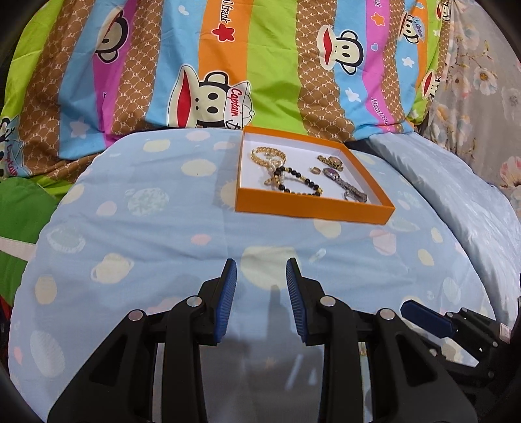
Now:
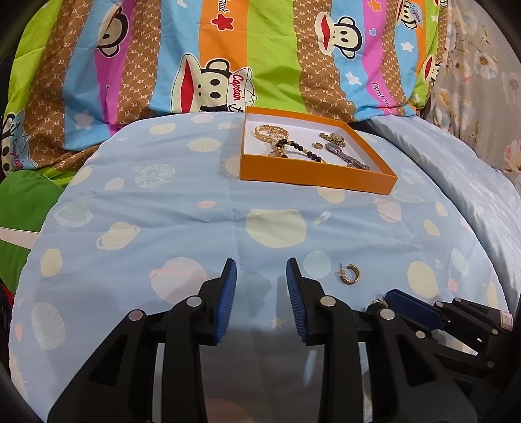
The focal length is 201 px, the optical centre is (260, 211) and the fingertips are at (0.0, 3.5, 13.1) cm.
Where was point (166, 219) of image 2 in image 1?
[159, 254]
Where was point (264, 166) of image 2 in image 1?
[260, 199]
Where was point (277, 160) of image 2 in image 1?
[274, 194]
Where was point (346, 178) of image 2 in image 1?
[343, 211]
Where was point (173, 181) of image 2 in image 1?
[166, 209]
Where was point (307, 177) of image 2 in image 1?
[304, 210]
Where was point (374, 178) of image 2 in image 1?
[372, 210]
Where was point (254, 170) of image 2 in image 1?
[250, 203]
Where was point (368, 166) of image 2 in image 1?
[366, 194]
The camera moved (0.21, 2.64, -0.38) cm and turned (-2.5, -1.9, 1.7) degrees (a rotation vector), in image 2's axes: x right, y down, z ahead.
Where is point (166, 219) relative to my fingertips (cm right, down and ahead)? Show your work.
Same point in image 1: (159, 254)
Lens distortion: too large to triangulate
Depth ≈ 17.0 cm
Right of the camera ≈ -8.6 cm
Down from the camera ≈ 0.8 cm
Offset = (right, down, depth) - fingertips = (-8.6, 0.8, 17.0) - (0.0, 3.5, 13.1) = (-8.6, -2.7, 3.9) cm
Between the fingers? no
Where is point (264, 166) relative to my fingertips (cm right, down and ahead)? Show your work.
Same point in image 1: (260, 199)
Lens distortion: small
Corrected for the turn = (260, 199) rotated by (2.5, 1.9, -1.7) degrees = (266, 190)
Disparity in y = 190 - 166 = 24 px
Pixels from centre = 190 - 211 = -21 px
Depth = (focal length × move down - pixels from centre × move ahead) / disparity = (201 × 2.64 - (-21) × (-0.38)) / 24 = (530.64 - 7.98) / 24 = 522.66 / 24 = 21.8 cm
Right of the camera = (x - centre x) × depth / focal length = (264 - 260) × 21.8 / 201 = 0.4 cm
Down from the camera = (y - centre y) × depth / focal length = (166 - 211) × 21.8 / 201 = -4.9 cm
Offset = (right, down, depth) - fingertips = (0.4, -4.9, 21.8) - (0.0, 3.5, 13.1) = (0.4, -8.4, 8.7) cm
Between the fingers? no
